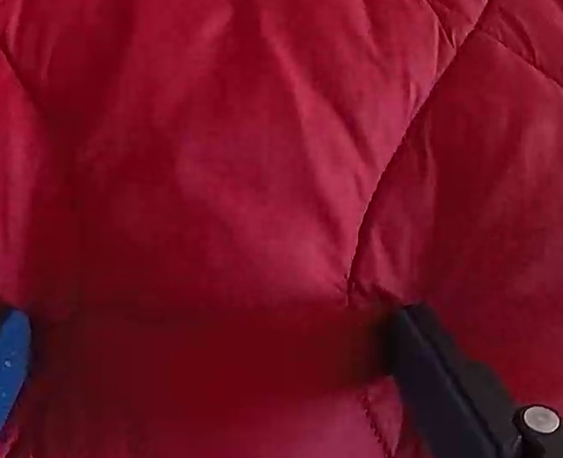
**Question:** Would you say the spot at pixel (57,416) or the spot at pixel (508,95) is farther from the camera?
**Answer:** spot at pixel (508,95)

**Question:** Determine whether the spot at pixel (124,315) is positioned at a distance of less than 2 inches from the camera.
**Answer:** No.

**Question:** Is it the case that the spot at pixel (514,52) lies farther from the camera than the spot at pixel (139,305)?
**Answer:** Yes.

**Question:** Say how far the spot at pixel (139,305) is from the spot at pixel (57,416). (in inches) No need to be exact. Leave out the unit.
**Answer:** 1

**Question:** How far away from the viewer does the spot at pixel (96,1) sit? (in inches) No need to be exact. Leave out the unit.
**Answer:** 4

